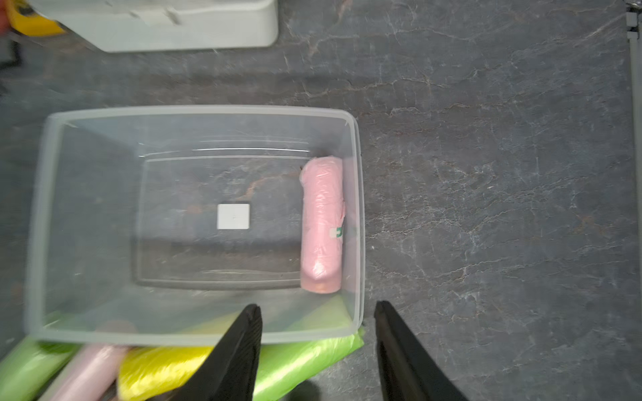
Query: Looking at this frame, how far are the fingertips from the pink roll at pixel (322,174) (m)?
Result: 0.173
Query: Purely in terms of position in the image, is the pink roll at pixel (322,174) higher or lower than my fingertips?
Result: higher
